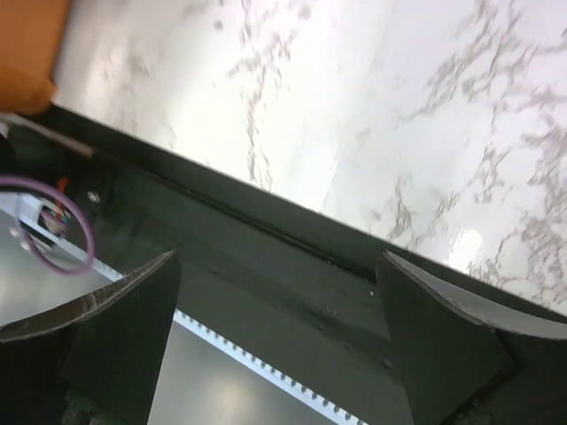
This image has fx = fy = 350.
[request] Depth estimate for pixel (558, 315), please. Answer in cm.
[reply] ~24.8cm
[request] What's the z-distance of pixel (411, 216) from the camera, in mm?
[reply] ~286mm
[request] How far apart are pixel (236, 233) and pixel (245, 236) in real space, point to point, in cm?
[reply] ~1.1cm
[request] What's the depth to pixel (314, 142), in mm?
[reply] ~316mm
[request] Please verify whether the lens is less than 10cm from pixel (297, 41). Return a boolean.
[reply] False
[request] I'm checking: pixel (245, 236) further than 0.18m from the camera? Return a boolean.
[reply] True
